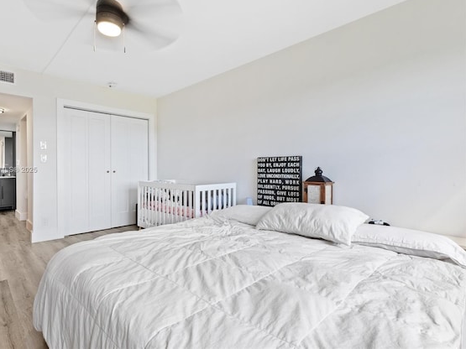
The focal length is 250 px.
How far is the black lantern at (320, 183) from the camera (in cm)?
232.4
